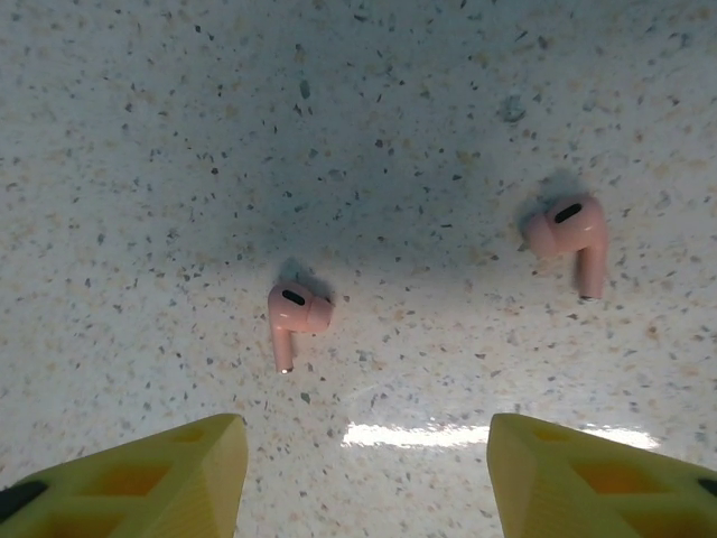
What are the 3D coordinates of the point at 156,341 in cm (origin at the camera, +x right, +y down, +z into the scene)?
(-7.8, 2.6, 16.6)

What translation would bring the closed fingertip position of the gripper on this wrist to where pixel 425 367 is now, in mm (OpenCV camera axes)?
(20, -3, 54)

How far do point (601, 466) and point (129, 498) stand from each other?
7.2 cm

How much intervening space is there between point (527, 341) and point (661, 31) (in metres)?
0.094

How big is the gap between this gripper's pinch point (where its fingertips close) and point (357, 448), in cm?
7.1

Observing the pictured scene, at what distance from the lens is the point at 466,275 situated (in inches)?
5.48

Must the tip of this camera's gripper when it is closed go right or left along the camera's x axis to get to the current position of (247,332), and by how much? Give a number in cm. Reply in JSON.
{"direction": "left", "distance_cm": 4.2}

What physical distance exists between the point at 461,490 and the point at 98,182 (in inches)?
6.73

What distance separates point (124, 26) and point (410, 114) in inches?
4.02

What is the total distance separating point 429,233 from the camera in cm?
13.9

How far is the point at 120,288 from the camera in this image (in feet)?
0.542

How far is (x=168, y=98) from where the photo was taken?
5.83 inches

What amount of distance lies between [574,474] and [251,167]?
0.125m

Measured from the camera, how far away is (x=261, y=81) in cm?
14.1

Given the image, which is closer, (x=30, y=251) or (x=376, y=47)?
(x=376, y=47)

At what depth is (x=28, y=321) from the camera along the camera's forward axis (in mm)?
177

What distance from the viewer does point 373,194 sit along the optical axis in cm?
14.1

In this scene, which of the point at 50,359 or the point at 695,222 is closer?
the point at 695,222

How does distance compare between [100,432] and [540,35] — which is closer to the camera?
[540,35]

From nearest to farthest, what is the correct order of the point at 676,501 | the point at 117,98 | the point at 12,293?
the point at 676,501
the point at 117,98
the point at 12,293

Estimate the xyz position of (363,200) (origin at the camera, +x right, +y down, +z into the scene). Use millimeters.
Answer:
(1, -24, 142)

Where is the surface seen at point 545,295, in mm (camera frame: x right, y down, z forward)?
(57, 7, 136)

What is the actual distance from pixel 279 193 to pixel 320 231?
0.019 meters

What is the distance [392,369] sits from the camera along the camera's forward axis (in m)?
0.150

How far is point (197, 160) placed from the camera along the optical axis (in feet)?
0.492

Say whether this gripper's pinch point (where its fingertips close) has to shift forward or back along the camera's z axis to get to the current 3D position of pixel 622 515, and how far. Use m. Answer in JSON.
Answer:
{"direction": "back", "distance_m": 0.036}

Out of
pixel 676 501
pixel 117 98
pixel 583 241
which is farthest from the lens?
pixel 117 98
